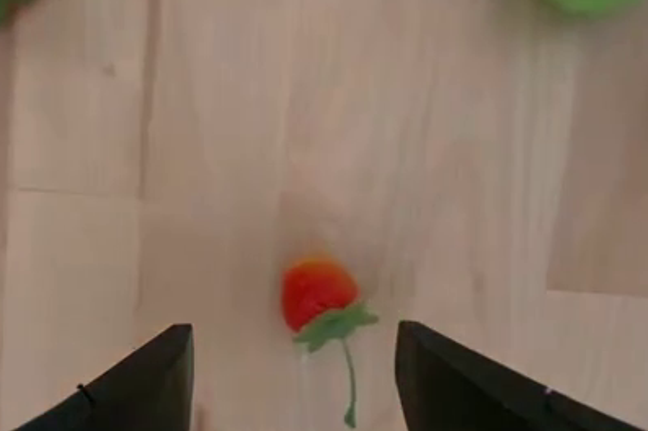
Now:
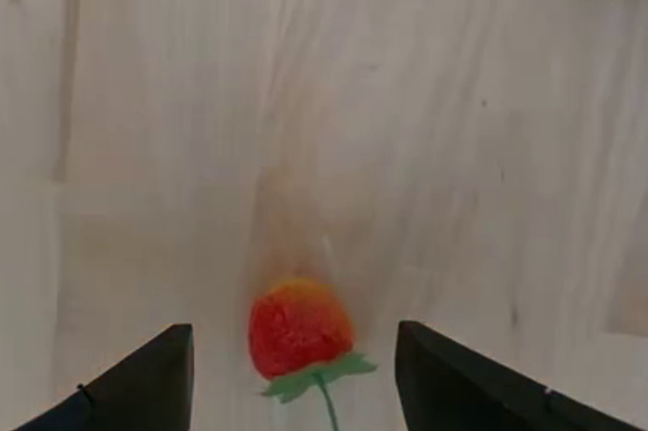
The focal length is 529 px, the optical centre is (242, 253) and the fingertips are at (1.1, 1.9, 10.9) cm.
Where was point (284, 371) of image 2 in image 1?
[308, 321]
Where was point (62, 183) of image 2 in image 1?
[143, 200]
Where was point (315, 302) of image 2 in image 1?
[328, 272]
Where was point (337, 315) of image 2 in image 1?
[344, 280]
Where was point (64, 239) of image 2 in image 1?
[142, 239]
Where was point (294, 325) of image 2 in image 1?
[313, 289]
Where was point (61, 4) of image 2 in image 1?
[142, 76]
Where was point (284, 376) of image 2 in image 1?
[308, 325]
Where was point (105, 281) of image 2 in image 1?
[170, 268]
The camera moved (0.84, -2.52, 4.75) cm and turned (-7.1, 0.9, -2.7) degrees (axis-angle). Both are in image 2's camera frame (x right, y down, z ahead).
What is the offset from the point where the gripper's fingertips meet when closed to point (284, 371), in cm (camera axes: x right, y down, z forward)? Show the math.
In image 1: (308, 321)
Lens distortion: small
With the camera's turn undone = (308, 321) rotated by (7.1, -0.9, 2.7) degrees = (297, 258)
Parallax in y = 258 − 371 = -113 px
Pixels from centre = 258 − 253 = 5 px
Depth = (focal length × move down − pixels from centre × move ahead) / parallax = (529 × (-2.52) − 5 × 4.75) / (-113) = (-1333.08 − 23.75) / (-113) = -1356.83 / (-113) = 12.0 cm
Right of the camera = (x − centre x) × depth / focal length = (284 − 242) × 12.0 / 529 = 1.0 cm
Down from the camera = (y − centre y) × depth / focal length = (371 − 253) × 12.0 / 529 = 2.7 cm
From the fingertips = (right, down, depth) − fingertips = (1.0, 2.7, 12.0) − (1.1, 1.9, 10.9) = (-0.1, 0.8, 1.1) cm
Between the fingers? maybe
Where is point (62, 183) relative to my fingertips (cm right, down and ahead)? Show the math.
In image 1: (143, 200)
Lens distortion: small
With the camera's turn undone = (143, 200) rotated by (7.1, -0.9, 2.7) degrees = (136, 127)
Parallax in x = 136 − 62 = 74 px
Pixels from centre = 136 − 242 = -106 px
Depth = (focal length × move right − pixels from centre × move ahead) / parallax = (529 × 0.84 − (-106) × 4.75) / 74 = (444.36 − (-503.5)) / 74 = 947.86 / 74 = 12.8 cm
Right of the camera = (x − centre x) × depth / focal length = (62 − 242) × 12.8 / 529 = -4.4 cm
Down from the camera = (y − centre y) × depth / focal length = (183 − 253) × 12.8 / 529 = -1.7 cm
From the fingertips = (right, down, depth) − fingertips = (-4.4, -1.7, 12.8) − (1.1, 1.9, 10.9) = (-5.5, -3.6, 1.9) cm
Between the fingers? no
